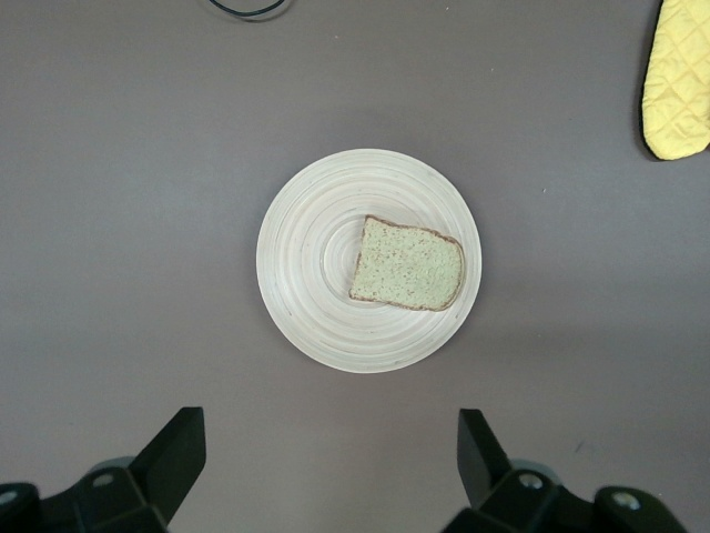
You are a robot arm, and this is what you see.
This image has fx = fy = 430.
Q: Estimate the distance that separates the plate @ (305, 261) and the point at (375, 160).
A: ~169 mm
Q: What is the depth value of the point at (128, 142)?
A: ~614 mm
